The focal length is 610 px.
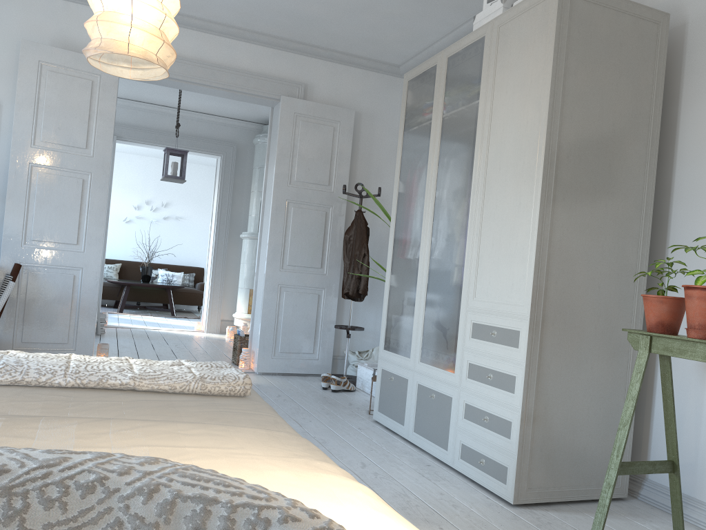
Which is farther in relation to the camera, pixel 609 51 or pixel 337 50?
pixel 337 50

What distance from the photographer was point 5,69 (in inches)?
175

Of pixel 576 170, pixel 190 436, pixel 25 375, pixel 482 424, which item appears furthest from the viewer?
pixel 482 424

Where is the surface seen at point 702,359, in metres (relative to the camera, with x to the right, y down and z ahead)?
(1.16, 0.27, 2.03)

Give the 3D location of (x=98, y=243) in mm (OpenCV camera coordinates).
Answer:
(-1931, -250, 4634)

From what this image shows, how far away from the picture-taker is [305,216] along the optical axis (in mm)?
5225

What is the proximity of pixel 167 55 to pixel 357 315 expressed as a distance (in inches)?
137

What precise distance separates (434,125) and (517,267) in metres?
1.16

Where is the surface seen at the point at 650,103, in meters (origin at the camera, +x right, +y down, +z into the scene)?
(1.32, -0.76, 2.71)

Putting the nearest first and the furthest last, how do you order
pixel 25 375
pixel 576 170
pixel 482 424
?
pixel 25 375, pixel 576 170, pixel 482 424

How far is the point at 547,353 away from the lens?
2.54 m

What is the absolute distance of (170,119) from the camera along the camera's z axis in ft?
25.5

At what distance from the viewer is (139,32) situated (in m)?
2.20

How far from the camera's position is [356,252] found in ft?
16.4

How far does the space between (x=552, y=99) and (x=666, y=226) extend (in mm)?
848

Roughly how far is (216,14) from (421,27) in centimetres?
159

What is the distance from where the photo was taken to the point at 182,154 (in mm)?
6231

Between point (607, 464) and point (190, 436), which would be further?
point (607, 464)

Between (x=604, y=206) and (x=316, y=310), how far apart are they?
3.06 m

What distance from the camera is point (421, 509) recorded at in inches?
93.7

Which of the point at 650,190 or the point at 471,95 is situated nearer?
the point at 650,190

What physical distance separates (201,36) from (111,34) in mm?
2965

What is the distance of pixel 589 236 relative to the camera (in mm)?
2602
